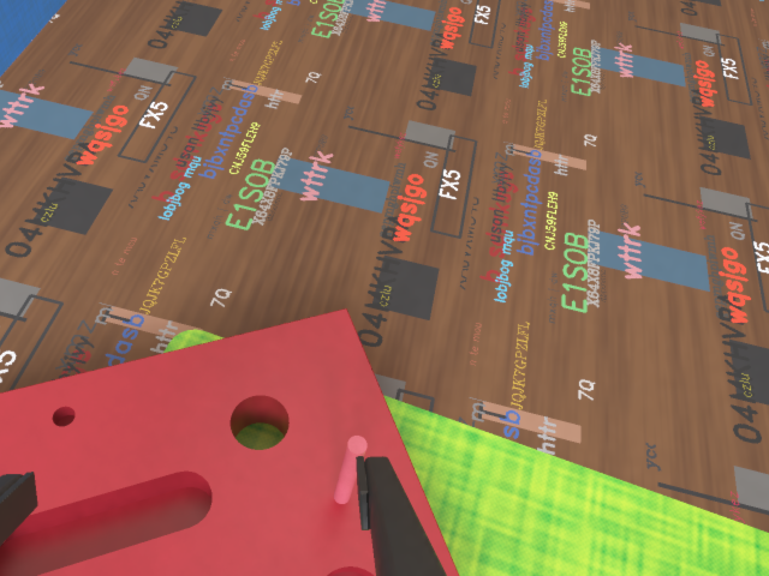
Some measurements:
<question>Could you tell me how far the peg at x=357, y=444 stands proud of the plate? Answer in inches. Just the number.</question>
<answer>1.8</answer>
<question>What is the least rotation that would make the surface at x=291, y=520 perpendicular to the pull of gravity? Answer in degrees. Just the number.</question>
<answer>0</answer>
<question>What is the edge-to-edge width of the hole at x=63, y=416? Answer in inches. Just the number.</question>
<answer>0.3</answer>
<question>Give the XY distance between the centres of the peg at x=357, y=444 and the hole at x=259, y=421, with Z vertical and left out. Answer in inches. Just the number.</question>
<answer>1.5</answer>
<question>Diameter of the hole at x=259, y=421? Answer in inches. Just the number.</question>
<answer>0.8</answer>
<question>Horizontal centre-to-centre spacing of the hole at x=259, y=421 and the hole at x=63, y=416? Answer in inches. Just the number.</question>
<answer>2.7</answer>
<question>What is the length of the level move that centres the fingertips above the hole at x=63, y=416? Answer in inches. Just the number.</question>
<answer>2.8</answer>
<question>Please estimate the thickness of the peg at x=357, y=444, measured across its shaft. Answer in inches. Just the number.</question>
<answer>0.2</answer>
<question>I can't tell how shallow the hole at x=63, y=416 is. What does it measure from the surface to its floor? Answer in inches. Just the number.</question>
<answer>0.3</answer>
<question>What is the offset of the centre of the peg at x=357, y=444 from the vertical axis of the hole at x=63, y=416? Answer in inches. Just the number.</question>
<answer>3.9</answer>
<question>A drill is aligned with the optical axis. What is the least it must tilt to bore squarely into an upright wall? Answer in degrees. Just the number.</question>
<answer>54</answer>
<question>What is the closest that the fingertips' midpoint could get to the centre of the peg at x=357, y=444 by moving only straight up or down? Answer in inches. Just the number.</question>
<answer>1.8</answer>
